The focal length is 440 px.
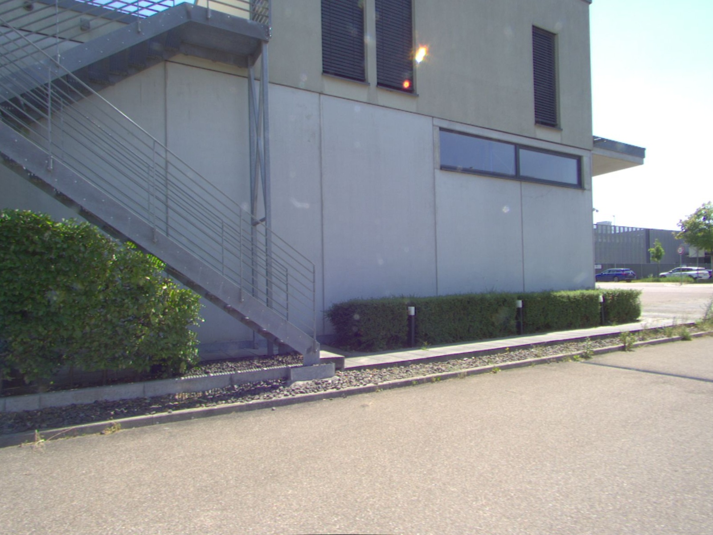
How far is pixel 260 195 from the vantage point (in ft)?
26.2

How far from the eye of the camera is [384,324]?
7807mm

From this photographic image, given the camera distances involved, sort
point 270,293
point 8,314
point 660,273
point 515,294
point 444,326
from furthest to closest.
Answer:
point 660,273, point 515,294, point 444,326, point 270,293, point 8,314

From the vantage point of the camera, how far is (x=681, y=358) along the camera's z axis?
313 inches

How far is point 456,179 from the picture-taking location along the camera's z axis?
10443mm

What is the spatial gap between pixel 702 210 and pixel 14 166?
160 feet

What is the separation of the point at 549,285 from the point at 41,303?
1128cm

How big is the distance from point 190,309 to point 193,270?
0.45 meters

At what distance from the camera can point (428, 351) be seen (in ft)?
25.3

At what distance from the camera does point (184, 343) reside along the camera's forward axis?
205 inches

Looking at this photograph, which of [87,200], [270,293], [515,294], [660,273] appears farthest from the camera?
[660,273]

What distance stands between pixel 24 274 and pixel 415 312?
5993 mm

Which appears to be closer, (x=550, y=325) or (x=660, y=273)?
(x=550, y=325)

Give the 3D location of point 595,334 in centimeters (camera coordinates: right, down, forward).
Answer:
(517, 139, 962)

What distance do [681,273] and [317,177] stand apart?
5679 centimetres

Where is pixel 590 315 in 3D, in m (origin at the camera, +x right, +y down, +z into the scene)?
(5.66, 1.13, 10.78)

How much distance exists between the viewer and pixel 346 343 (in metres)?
8.13

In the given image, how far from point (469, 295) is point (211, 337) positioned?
5067 mm

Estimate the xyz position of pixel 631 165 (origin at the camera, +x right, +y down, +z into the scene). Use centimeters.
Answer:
(903, -321, 1474)

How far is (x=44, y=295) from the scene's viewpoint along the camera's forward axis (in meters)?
4.48

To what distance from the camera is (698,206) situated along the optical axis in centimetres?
3970

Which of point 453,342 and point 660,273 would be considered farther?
point 660,273

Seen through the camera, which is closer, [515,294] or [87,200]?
[87,200]
